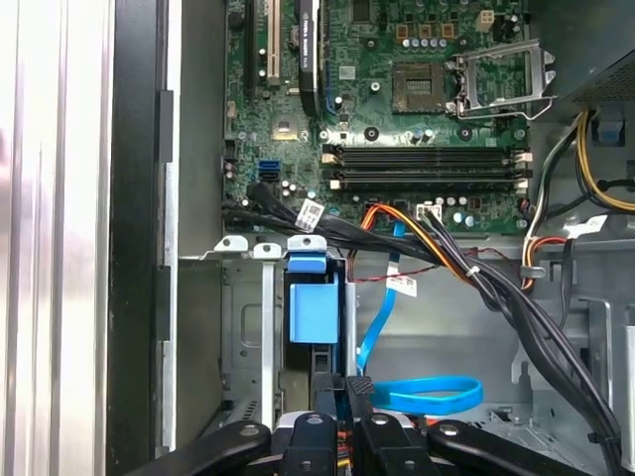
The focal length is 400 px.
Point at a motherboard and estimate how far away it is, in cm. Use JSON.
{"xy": [344, 116], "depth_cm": 31.9}
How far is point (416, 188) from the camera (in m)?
0.300
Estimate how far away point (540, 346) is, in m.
0.209
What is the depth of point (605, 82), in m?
0.252
